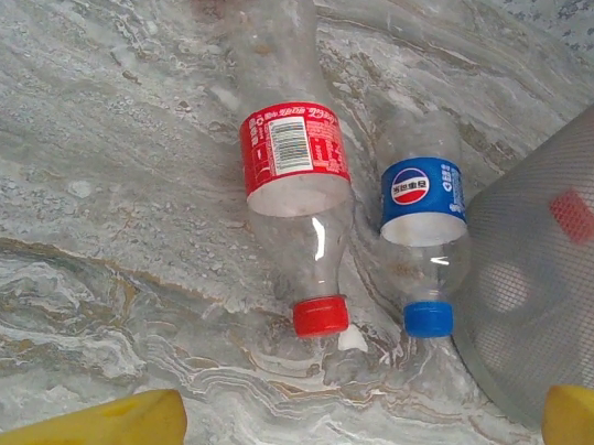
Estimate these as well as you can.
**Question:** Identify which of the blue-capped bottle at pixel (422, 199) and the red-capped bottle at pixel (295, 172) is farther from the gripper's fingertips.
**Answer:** The blue-capped bottle.

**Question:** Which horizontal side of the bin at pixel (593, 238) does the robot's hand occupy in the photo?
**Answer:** Left.

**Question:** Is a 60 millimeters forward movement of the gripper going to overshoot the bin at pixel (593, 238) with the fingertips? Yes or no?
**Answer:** No.

